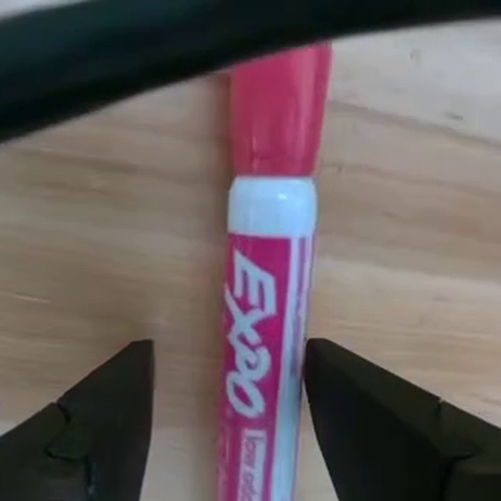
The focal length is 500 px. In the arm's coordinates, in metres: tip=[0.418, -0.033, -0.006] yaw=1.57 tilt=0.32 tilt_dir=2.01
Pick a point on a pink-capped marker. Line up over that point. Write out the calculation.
Pink-capped marker: at (279, 84)
Spot straight below the gripper: (234, 364)
Gap right in the image ≈ 0.006 m
Gap up in the image ≈ 0.058 m
Image right, in the arm's axes = (cos(yaw), sin(yaw)) = (cos(1.57), sin(1.57)) = (0.001, 1.000)
Image up, in the arm's axes = (-sin(yaw), cos(yaw)) = (-1.000, 0.001)
Move = gap right × image right + gap up × image up = 0.006 × (0.001, 1.000) + 0.058 × (-1.000, 0.001) = (-0.058, 0.006) m
Goal = tip + move = (0.418, -0.033) + (-0.058, 0.006) = (0.360, -0.027) m
Distance to move = √((-0.058)² + 0.006²) = 0.058 m
Lined up before moving (within 0.02 m)? 0.058 ≥ 0.02, so no
